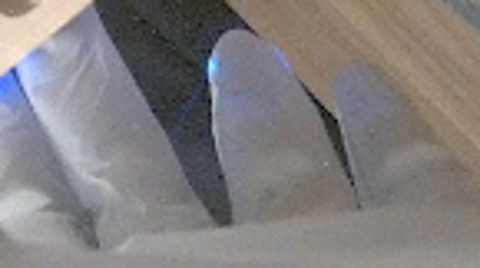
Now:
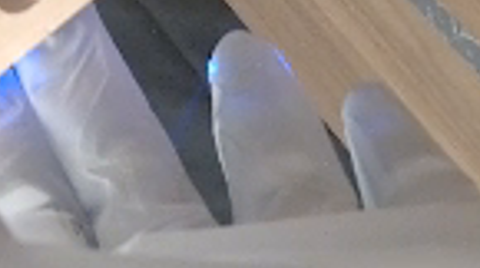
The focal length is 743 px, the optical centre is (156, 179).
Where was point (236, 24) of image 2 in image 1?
hidden
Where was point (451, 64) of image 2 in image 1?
out of view
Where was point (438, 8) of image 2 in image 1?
out of view
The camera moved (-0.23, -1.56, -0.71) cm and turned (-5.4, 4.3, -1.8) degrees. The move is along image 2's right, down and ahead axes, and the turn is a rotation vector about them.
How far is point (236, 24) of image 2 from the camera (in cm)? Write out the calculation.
In image 1: hidden, so can't triangulate
Estimated depth ≈ 56.9 cm
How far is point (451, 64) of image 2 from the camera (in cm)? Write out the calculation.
In image 1: out of view, so can't triangulate
Estimated depth ≈ 29.3 cm
